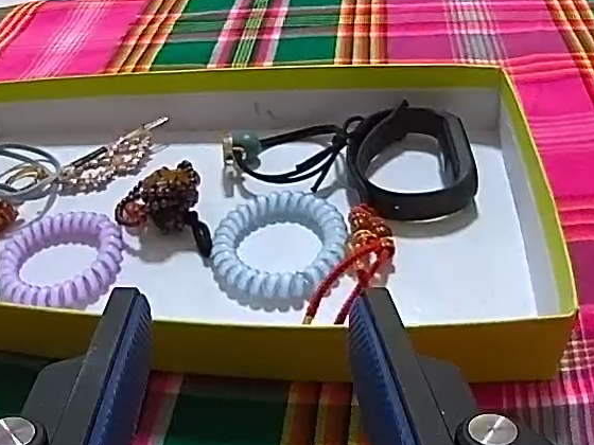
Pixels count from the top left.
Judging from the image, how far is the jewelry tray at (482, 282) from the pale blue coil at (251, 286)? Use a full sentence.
The Euclidean distance from the jewelry tray at (482, 282) to the pale blue coil at (251, 286) measures 0.085 m.
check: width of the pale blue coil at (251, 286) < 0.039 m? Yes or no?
no
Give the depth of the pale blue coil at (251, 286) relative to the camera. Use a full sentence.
Measured from the camera, the pale blue coil at (251, 286) is 0.230 m away.
